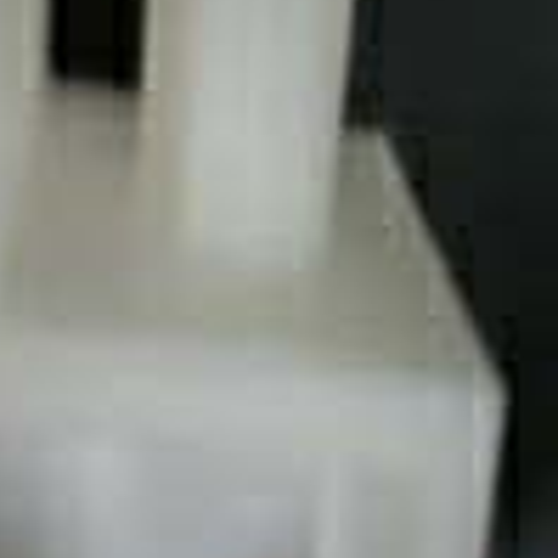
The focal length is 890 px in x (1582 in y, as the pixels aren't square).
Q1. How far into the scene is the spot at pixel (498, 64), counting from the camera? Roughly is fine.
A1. 82 mm

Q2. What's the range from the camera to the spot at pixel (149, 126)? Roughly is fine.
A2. 65 mm

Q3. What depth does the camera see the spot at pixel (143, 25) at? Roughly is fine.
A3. 76 mm

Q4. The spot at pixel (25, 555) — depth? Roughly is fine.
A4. 84 mm

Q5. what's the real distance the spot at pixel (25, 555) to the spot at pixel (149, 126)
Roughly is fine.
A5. 32 mm

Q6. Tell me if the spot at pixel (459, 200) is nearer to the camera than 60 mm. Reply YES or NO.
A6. NO

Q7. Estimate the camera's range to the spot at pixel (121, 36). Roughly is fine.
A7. 76 mm

